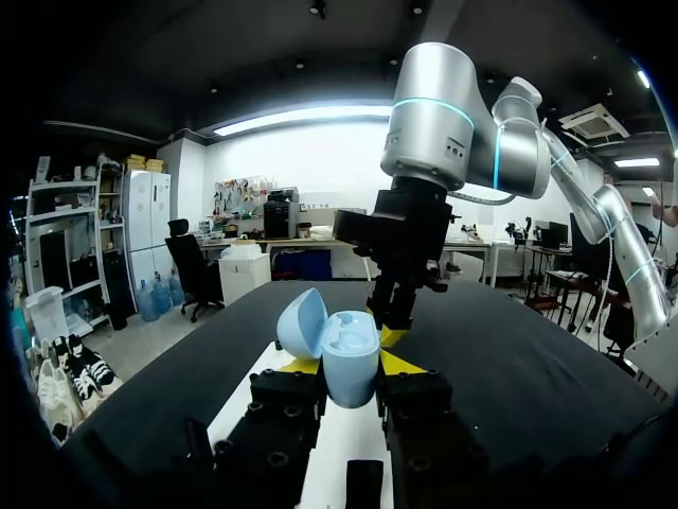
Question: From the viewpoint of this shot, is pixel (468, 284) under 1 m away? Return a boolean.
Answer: True

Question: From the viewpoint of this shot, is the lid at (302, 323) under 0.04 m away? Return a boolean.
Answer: False

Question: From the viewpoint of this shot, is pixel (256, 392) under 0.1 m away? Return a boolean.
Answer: True

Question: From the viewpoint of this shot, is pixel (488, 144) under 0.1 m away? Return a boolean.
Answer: False

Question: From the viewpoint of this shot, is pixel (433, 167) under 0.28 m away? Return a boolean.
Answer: True

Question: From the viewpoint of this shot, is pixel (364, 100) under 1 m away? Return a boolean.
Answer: False

